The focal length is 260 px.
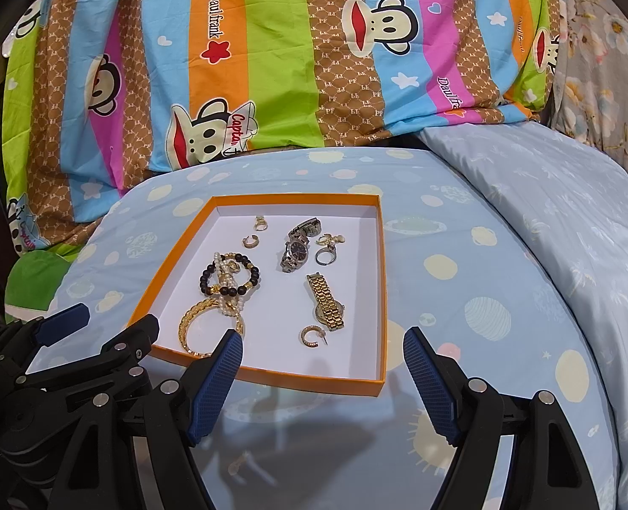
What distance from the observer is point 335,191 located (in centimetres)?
35.3

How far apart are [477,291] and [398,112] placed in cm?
43.2

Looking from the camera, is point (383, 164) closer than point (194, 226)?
No

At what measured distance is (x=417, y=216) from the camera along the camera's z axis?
0.302 metres

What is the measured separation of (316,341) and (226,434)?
100mm

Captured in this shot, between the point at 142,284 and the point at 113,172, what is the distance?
469 mm

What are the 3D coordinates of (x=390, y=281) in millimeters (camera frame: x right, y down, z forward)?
(70, 24, 232)

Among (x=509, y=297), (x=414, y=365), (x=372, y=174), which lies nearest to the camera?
(x=414, y=365)

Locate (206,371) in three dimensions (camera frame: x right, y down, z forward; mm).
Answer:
(-38, 40, 81)

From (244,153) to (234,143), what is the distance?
0.039 meters

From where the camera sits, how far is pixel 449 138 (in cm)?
42.2

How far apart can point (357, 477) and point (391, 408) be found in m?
0.054

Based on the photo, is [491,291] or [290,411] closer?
[290,411]

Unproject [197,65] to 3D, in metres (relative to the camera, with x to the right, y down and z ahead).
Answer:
(-0.260, -0.420, 0.426)

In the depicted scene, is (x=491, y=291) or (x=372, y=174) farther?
(x=372, y=174)

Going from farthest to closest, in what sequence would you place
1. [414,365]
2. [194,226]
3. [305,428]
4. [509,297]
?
[194,226] → [509,297] → [305,428] → [414,365]

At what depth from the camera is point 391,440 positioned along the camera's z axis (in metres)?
0.134

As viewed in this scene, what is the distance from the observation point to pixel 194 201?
373 mm

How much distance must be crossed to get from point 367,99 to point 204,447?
0.617 m

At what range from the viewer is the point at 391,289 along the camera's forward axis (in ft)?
0.738

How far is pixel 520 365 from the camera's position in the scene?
15.3 cm

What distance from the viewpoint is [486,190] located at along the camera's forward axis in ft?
1.023

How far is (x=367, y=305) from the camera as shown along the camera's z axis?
215 millimetres
